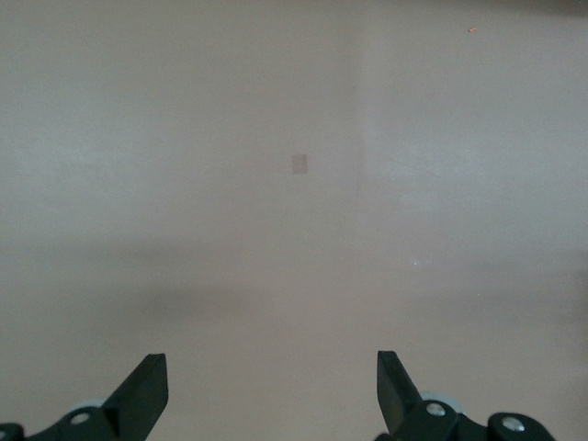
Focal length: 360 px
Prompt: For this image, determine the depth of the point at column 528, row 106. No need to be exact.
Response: 560 mm

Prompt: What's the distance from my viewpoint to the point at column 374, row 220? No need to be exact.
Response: 569 mm

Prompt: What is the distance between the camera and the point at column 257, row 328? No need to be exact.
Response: 580 mm

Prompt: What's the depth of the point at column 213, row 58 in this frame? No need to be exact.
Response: 541 mm

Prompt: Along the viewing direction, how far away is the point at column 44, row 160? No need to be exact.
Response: 546 mm

